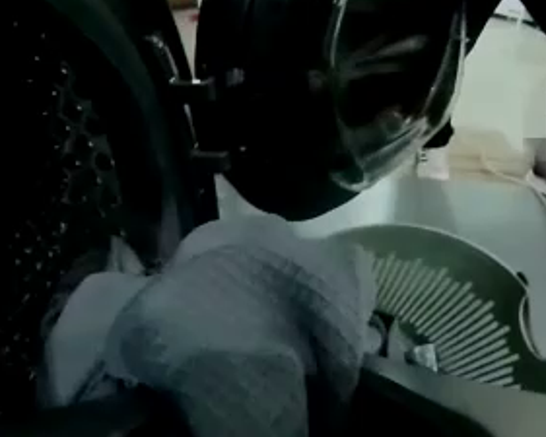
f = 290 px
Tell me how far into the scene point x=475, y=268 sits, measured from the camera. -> 34.1 centimeters
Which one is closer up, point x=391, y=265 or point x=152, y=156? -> point x=152, y=156
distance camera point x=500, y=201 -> 75.6 centimeters
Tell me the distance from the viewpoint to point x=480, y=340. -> 35.8 centimeters
